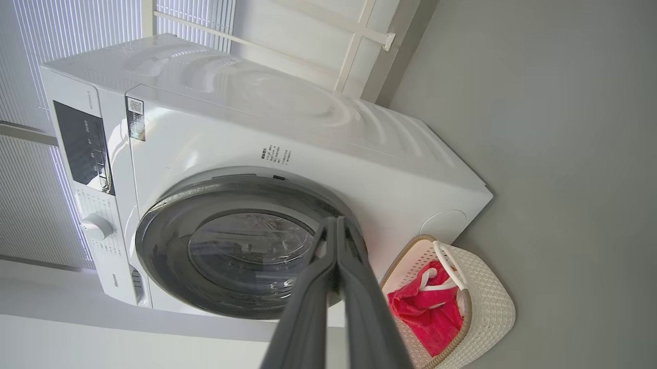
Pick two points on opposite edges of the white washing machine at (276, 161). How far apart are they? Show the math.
Real span ≈ 88.0 cm
Edges: (78, 211), (424, 124)
Apparent span = √((424 - 78)² + (211 - 124)²) = 357 px
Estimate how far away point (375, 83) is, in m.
1.16
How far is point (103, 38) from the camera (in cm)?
105.8
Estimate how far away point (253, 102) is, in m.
0.49
